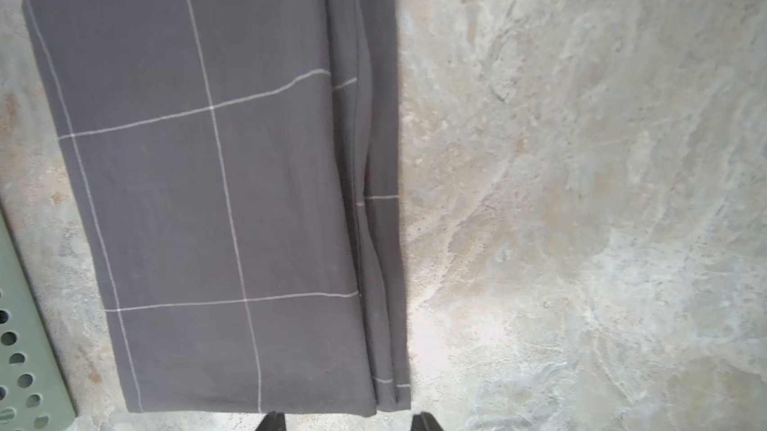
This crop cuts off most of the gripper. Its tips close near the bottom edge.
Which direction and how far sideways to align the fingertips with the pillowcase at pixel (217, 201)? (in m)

Left: 0.080 m

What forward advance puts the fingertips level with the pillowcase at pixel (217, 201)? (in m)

0.107 m

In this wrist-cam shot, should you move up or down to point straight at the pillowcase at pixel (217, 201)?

Up

